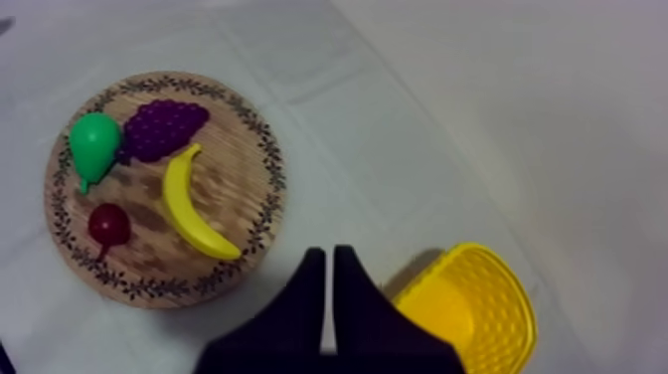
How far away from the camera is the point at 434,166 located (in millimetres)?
575

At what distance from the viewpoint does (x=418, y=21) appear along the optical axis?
550mm

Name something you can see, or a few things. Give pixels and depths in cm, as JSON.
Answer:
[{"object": "basket", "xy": [506, 317], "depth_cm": 45.9}, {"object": "banana", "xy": [189, 204], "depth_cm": 39.6}]

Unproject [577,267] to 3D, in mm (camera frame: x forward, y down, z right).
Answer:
(537, 128, 377)

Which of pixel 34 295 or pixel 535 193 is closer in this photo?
pixel 34 295

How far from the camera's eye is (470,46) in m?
0.51

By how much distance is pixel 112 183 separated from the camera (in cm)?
40.3

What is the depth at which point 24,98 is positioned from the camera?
382 millimetres

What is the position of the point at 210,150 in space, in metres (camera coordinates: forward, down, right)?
(0.460, -0.047, -0.167)

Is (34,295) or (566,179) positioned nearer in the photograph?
(34,295)

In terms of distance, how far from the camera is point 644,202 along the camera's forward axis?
41.4 cm

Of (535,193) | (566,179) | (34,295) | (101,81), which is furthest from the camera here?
(535,193)

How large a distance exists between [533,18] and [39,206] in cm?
66.0

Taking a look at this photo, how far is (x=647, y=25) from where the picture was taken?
1.051 feet

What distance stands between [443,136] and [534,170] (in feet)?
0.51

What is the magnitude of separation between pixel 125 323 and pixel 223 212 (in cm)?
17.5

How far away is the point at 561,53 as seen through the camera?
421 millimetres

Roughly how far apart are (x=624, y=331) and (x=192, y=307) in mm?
676
